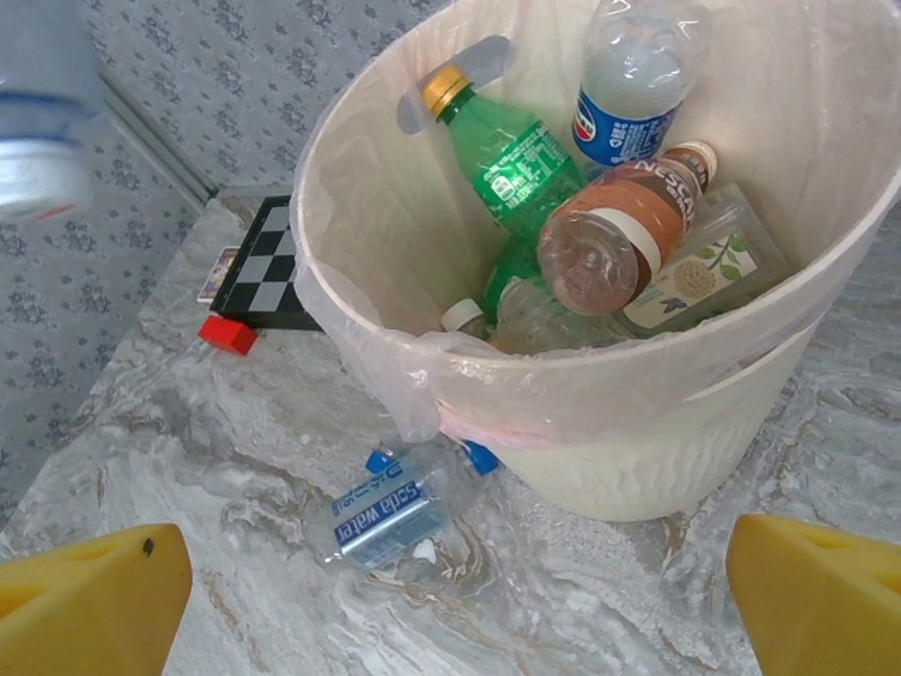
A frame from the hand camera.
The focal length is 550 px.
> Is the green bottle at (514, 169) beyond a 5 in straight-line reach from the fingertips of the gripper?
yep
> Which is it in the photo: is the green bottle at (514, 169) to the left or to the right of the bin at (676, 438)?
left
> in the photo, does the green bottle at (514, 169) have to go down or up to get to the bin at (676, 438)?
down
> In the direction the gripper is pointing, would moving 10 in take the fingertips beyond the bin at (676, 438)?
yep
